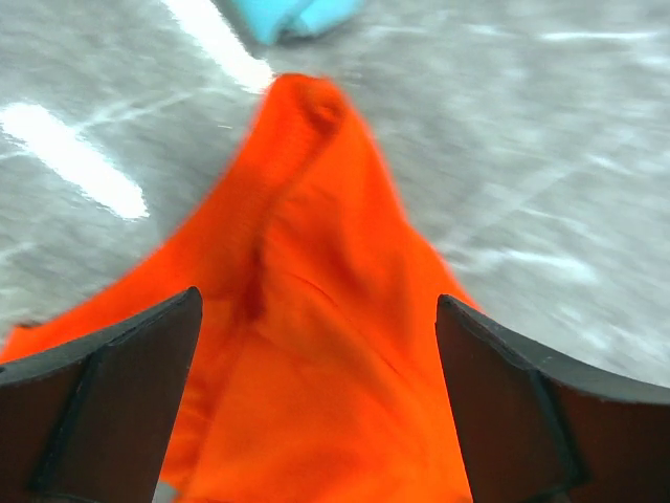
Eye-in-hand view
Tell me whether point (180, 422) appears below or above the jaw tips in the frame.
below
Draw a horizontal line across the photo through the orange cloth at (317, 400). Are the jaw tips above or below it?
above
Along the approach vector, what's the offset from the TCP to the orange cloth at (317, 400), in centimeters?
0.6 centimeters
